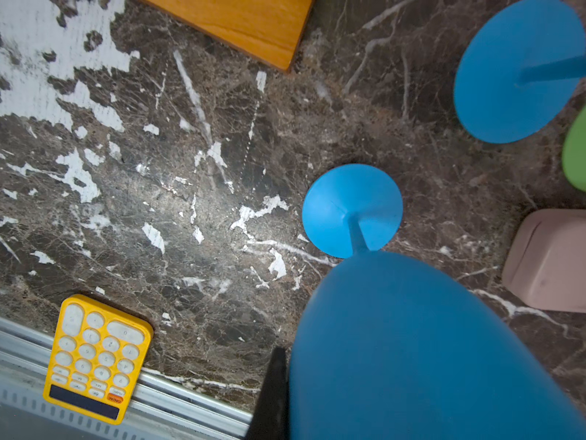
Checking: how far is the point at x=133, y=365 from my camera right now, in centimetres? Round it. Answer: Approximately 24 centimetres.
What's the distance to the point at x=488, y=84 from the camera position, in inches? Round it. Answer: Depth: 6 inches.
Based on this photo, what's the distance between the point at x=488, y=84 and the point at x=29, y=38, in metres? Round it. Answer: That's roughly 0.30 metres.
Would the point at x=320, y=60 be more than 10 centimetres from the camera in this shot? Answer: yep
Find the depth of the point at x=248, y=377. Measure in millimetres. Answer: I'd estimate 263 millimetres.
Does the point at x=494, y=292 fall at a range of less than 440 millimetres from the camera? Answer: yep
